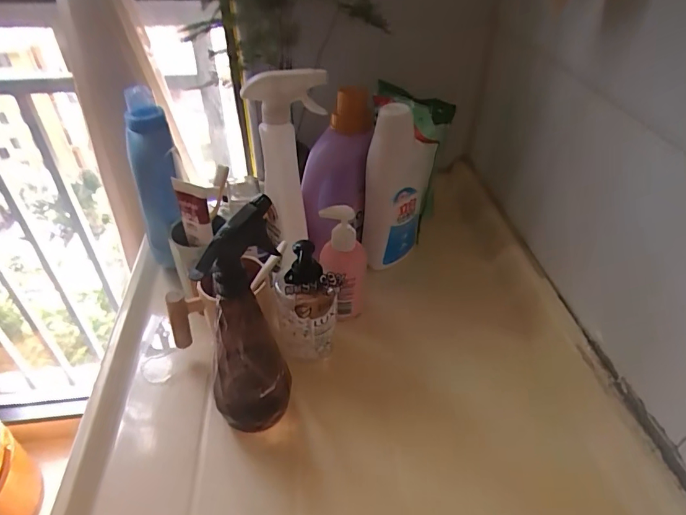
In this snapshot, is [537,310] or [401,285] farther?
[401,285]

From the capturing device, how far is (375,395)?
545mm

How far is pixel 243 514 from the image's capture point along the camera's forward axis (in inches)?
17.50

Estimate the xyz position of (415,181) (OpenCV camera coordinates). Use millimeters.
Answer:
(96, -101, 608)

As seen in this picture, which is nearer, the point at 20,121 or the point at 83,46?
the point at 83,46

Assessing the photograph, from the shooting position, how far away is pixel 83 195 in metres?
1.05

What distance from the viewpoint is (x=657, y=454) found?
433 millimetres

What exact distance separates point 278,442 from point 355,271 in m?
0.22

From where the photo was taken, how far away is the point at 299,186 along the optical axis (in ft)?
1.83

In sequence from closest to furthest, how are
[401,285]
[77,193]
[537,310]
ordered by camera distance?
[537,310], [401,285], [77,193]

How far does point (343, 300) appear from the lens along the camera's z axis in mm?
593

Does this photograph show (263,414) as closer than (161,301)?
Yes

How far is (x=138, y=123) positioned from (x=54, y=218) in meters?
0.67

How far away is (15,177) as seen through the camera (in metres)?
1.03

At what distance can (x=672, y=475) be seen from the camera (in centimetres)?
42.0

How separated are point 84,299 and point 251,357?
3.093 ft

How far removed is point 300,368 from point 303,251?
0.529 ft

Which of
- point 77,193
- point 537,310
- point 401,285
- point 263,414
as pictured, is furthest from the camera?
point 77,193

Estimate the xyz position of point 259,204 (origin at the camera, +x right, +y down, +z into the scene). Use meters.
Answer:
(-0.070, -0.044, 0.382)

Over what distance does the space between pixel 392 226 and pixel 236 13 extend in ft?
1.37

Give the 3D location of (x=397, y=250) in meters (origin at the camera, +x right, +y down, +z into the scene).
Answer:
(0.081, -0.011, 0.681)

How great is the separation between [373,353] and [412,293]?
13.1 cm

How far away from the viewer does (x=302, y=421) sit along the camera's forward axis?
0.51 metres
